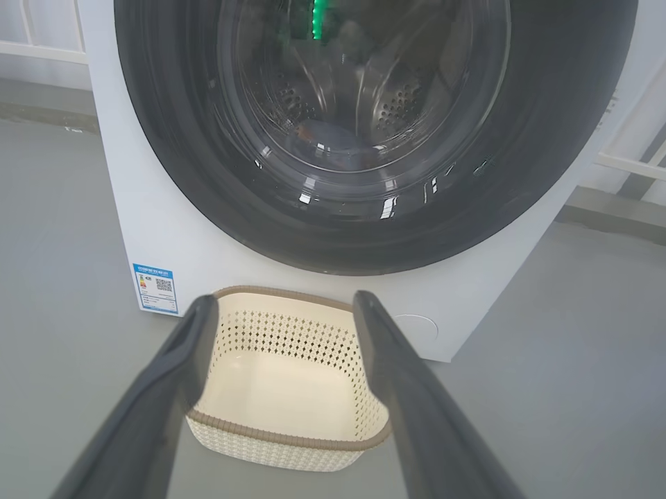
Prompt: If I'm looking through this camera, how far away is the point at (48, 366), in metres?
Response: 0.464

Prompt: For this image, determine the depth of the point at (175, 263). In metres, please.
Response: 0.489

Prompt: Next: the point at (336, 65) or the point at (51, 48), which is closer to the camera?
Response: point at (336, 65)

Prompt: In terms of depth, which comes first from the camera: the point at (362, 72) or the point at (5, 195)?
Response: point at (362, 72)

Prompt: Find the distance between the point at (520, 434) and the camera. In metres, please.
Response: 0.560

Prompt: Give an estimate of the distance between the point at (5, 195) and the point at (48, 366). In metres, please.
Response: 0.534

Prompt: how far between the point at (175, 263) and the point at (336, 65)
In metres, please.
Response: 0.354

